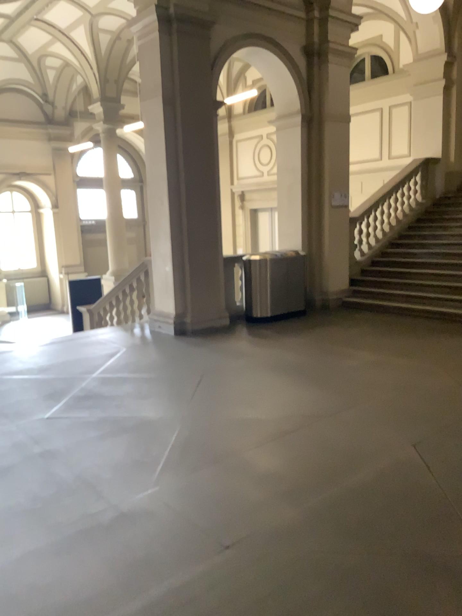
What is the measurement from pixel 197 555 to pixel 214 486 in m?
0.64

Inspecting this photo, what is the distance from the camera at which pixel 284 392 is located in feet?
15.1

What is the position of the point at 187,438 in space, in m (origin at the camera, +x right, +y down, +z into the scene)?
(-0.30, 0.98, 3.71)

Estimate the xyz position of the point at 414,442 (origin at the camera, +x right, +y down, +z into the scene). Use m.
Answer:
(1.24, 0.96, 3.49)

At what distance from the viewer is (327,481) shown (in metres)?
3.05

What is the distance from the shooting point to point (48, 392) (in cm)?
478

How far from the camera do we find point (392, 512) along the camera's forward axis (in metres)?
2.70

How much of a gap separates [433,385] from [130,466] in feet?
9.10

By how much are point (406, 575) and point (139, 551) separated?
121 centimetres

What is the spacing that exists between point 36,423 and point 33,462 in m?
0.68

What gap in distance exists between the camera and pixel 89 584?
223 cm

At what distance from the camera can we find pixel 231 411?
420 centimetres

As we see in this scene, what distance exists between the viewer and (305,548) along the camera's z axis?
2.43 m

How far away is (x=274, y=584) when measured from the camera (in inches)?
86.6

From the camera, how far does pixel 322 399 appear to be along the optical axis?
4.36 metres

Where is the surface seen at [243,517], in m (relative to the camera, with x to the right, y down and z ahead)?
(0.07, 1.13, 2.71)
